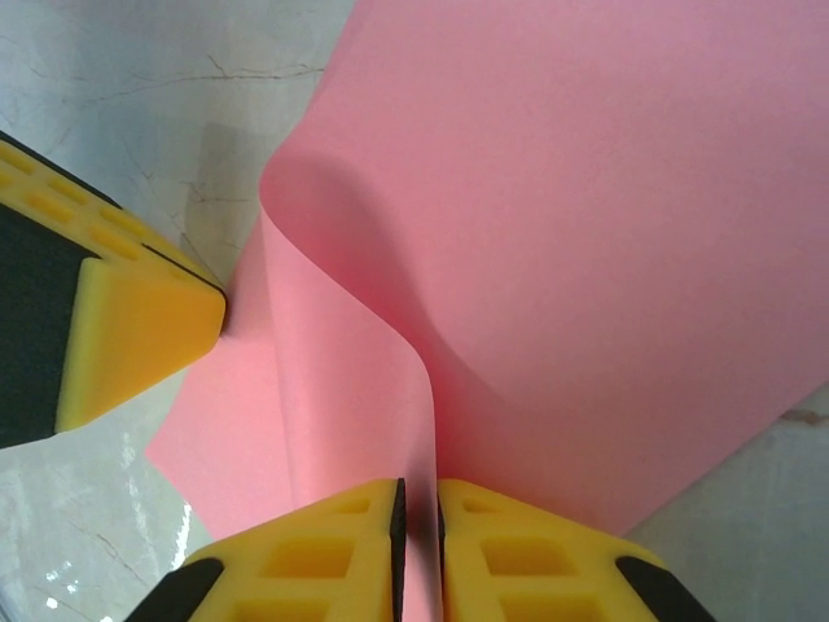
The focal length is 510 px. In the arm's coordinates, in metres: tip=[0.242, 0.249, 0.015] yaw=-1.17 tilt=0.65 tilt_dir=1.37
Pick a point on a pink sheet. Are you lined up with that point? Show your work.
Pink sheet: at (571, 193)
Going straight down, the gripper lands at: (416, 504)
Offset right in the picture ≈ 0.025 m
Offset up in the picture ≈ 0.054 m
Picture right, in the arm's axes = (cos(yaw), sin(yaw)) = (cos(-1.17), sin(-1.17)) = (0.390, -0.921)
Picture up, in the arm's axes = (-sin(yaw), cos(yaw)) = (0.921, 0.390)
Move = offset right × picture right + offset up × picture up = 0.025 × (0.390, -0.921) + 0.054 × (0.921, 0.390) = (0.059, -0.002) m
Goal = tip + move = (0.242, 0.249) + (0.059, -0.002) = (0.301, 0.247) m
Distance to move = √(0.059² + (-0.002)²) = 0.059 m
Lined up (within 0.02 m)? 0.059 ≥ 0.02, so no
